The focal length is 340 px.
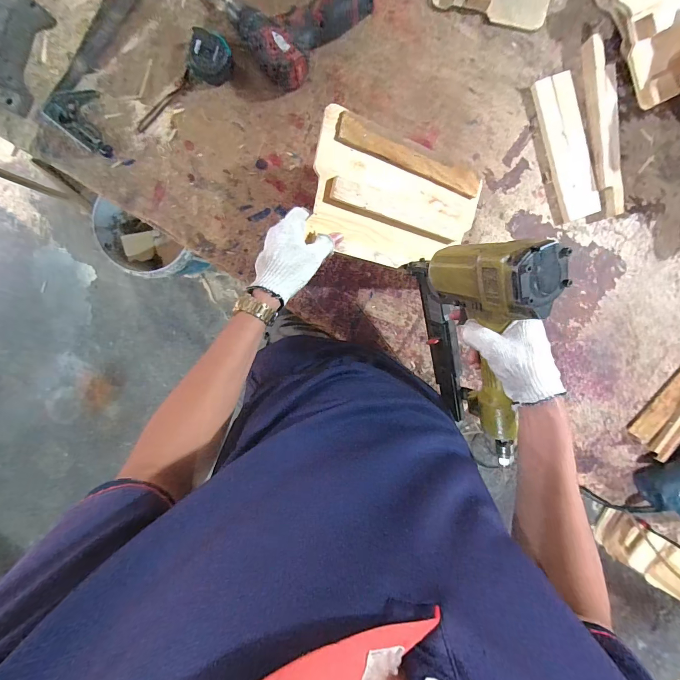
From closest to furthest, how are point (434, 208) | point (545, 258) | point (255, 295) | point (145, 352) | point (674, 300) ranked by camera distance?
point (545, 258) → point (255, 295) → point (434, 208) → point (674, 300) → point (145, 352)

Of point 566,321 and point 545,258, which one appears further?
point 566,321

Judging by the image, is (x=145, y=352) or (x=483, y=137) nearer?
(x=483, y=137)

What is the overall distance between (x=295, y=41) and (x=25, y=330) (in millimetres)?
1339

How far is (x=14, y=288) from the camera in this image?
1179mm

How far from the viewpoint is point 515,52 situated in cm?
54.2

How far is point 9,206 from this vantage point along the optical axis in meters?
1.122

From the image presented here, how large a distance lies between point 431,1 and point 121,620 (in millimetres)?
796

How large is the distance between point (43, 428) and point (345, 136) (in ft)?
5.224

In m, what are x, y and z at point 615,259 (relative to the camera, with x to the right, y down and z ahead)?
(0.483, -0.142, 0.590)

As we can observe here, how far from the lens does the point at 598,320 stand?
0.600 m

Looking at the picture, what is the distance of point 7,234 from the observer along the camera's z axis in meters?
1.153

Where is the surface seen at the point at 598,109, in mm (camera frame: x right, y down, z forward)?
(412, -368, 537)

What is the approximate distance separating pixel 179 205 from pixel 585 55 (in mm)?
695

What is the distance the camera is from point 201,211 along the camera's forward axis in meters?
0.564

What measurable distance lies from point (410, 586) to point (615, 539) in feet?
5.330

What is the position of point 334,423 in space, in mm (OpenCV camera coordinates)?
(-6, 82, 331)

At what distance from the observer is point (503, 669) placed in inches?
6.73

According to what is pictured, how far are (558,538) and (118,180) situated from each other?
30.54 inches

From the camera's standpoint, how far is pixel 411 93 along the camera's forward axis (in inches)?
21.60

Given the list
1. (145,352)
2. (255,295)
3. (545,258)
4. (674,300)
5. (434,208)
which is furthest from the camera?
(145,352)

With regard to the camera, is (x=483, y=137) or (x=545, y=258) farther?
(x=483, y=137)

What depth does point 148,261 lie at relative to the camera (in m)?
1.068
